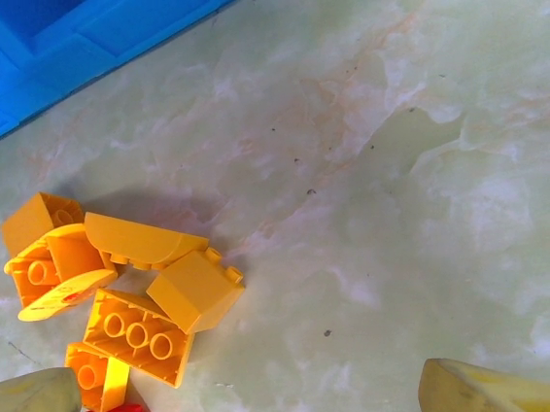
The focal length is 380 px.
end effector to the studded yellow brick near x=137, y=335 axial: 94 millimeters
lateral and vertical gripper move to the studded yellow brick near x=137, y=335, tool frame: 58 millimeters to the left and 64 millimeters down
